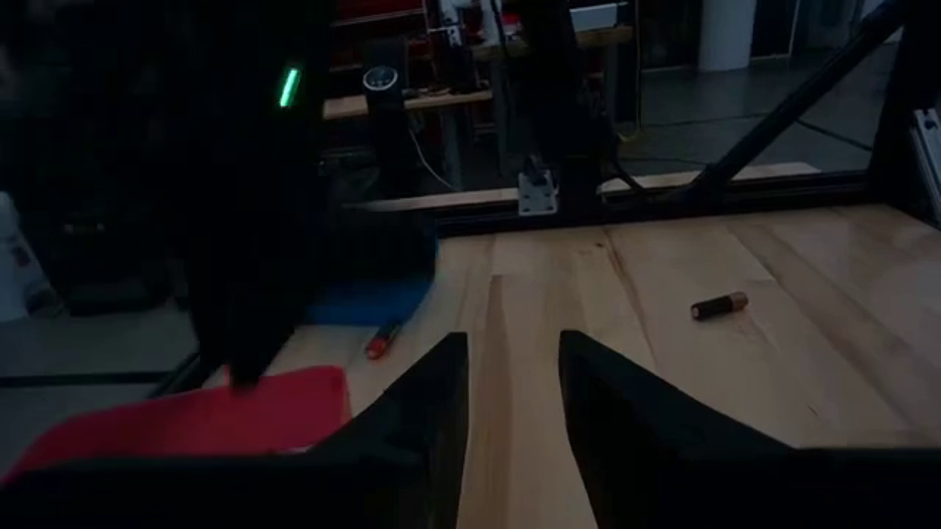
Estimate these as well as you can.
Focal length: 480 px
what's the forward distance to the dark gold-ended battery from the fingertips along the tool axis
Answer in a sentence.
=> The gripper's remaining advance to be level with the dark gold-ended battery is 280mm.
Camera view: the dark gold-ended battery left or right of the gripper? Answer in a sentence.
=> To reach the dark gold-ended battery, the hand has to go right.
